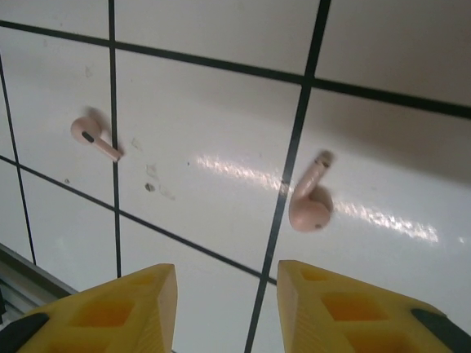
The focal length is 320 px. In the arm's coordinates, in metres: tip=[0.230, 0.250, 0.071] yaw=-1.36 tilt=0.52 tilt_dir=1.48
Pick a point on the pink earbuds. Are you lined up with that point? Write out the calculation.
Pink earbuds: pixel (310, 205)
Going straight down, the gripper lands at: (287, 202)
Gap right in the image ≈ 0.010 m
Gap up in the image ≈ 0.002 m
Image right, in the arm's axes = (cos(yaw), sin(yaw)) = (cos(-1.36), sin(-1.36)) = (0.209, -0.978)
Image up, in the arm's axes = (-sin(yaw), cos(yaw)) = (0.978, 0.209)
Move = gap right × image right + gap up × image up = 0.010 × (0.209, -0.978) + 0.002 × (0.978, 0.209) = (0.004, -0.009) m
Goal = tip + move = (0.230, 0.250) + (0.004, -0.009) = (0.234, 0.241) m
Distance to move = √(0.004² + (-0.009)²) = 0.010 m
Lined up (within 0.02 m)? 0.010 < 0.02, so yes
